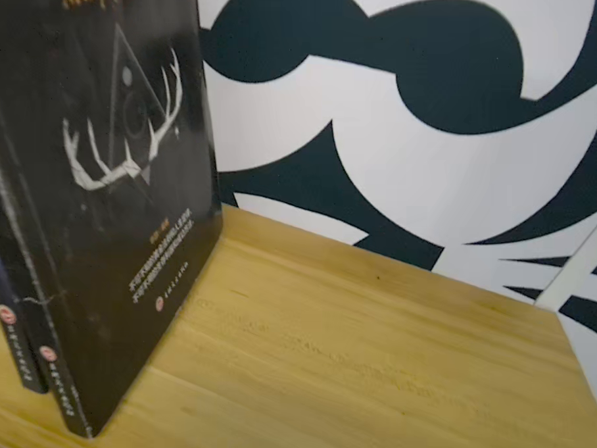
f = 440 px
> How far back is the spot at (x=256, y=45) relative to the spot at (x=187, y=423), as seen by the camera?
173 mm
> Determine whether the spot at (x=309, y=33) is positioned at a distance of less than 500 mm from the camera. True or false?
true
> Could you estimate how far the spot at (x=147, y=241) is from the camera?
181 mm
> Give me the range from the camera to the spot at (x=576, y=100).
363 mm
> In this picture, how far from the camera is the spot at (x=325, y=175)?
400 mm
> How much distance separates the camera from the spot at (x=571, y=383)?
276 mm
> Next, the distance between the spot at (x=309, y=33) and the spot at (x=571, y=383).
246 mm
